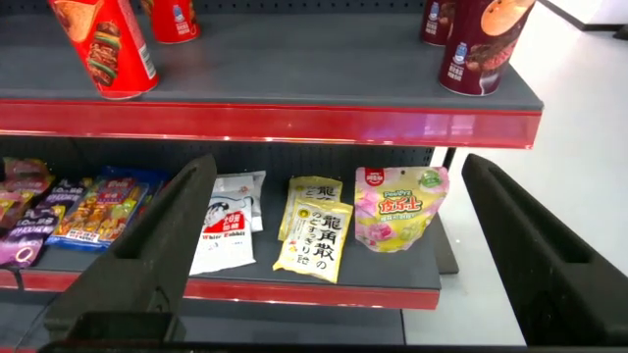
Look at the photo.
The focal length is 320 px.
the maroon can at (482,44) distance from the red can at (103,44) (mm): 361
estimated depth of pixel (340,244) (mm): 685
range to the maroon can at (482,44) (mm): 308
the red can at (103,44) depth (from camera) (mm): 306
